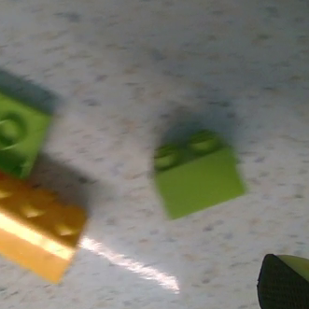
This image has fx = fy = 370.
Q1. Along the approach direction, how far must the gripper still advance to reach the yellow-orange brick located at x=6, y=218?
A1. 4.8 centimetres.

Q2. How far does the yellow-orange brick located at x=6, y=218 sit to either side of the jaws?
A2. Left: 4.3 centimetres.

